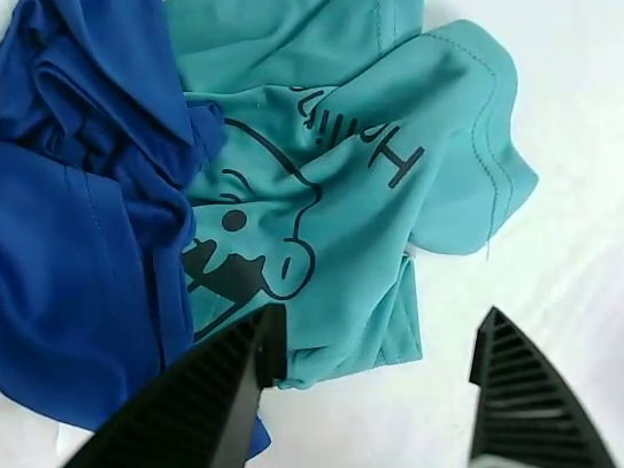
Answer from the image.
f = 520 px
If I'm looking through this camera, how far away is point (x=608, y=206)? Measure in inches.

9 in

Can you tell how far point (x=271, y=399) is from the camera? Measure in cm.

24 cm

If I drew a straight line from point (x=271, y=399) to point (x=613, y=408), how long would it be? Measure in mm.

150 mm

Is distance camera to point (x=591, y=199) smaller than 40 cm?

yes

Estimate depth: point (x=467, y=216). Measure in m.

0.20 m

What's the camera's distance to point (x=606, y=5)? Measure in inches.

9 in

